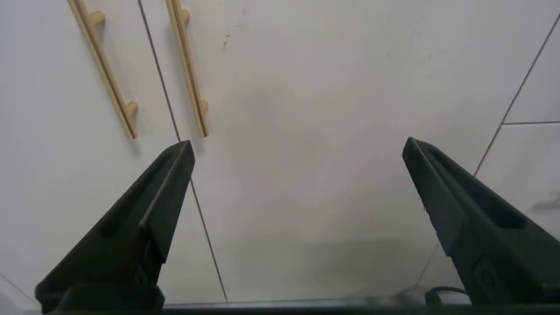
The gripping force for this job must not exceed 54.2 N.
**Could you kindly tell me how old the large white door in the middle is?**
I'm sorry, but I can't tell its age from the photo.

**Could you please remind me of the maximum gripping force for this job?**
54.2 N

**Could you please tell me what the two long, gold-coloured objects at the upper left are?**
They are a pair of handles.

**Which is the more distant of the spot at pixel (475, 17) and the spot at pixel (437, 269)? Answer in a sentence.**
Comparing the spot at pixel (475, 17) with the spot at pixel (437, 269), the object at greater depth is the spot at pixel (437, 269).

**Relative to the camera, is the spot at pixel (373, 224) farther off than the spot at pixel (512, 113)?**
Yes

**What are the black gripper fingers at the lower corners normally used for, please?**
Grasping and holding objects

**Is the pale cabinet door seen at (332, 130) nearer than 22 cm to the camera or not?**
No

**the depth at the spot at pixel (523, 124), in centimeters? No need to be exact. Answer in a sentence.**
In camera coordinates, the spot at pixel (523, 124) has a depth of 34 cm.

